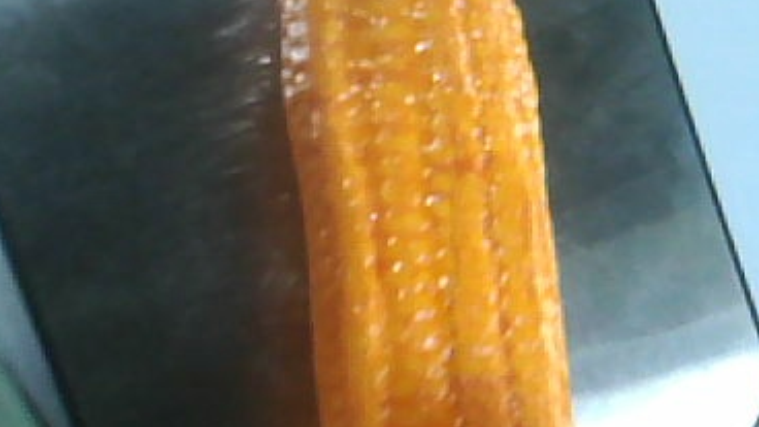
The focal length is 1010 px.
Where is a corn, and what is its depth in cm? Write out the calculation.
Location: (405, 69)
Edge pixels: (310, 256), (550, 232)
Apparent size = √((550 − 310)² + (256 − 232)²) = 241 px
Real size ≈ 3.9 cm
Depth = focal length × real size ÷ apparent size = 1010 × 3.9 ÷ 241 = 16.3 cm
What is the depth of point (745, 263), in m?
0.264
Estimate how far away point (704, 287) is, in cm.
21.4
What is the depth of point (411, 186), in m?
0.153
